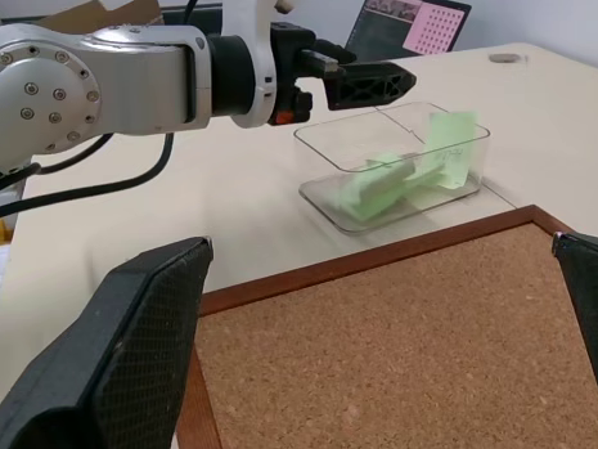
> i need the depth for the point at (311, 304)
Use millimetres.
306 millimetres
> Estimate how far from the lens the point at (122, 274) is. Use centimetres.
7.8 centimetres
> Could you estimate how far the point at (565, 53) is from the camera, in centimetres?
75.6 centimetres
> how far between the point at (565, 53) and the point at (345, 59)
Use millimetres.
605 millimetres
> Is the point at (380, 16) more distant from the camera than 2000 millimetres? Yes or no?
No
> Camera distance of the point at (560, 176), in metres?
0.429 metres
